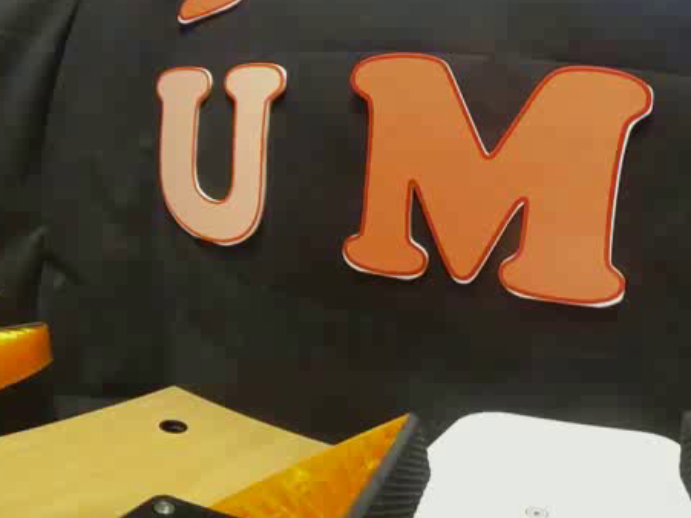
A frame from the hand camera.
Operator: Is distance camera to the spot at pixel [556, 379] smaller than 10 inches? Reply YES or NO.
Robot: NO
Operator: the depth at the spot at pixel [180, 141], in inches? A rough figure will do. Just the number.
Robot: 29
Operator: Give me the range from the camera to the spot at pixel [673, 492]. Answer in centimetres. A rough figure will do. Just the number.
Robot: 24
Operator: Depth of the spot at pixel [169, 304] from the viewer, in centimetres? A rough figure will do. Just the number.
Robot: 88
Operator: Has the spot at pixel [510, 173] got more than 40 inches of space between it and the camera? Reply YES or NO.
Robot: NO
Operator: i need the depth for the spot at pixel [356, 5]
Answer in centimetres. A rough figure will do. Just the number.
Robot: 54
